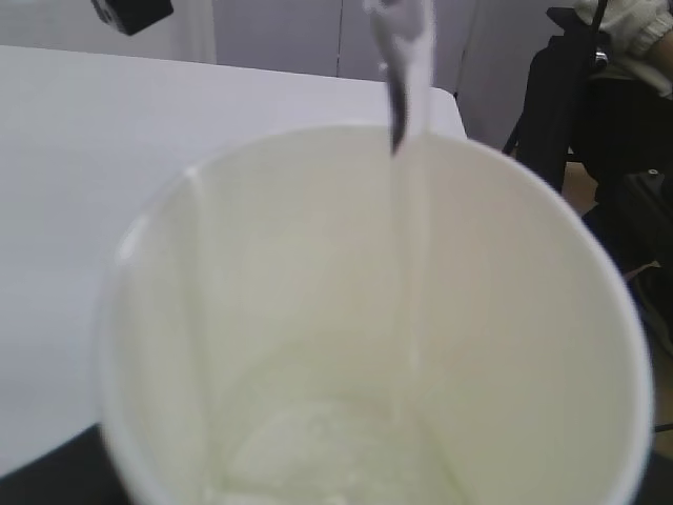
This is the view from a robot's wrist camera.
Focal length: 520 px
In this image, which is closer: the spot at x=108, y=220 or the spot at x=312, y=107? Going with the spot at x=108, y=220.
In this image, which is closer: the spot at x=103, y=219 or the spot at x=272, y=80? Going with the spot at x=103, y=219.
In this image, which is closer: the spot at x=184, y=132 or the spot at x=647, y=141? Going with the spot at x=184, y=132.
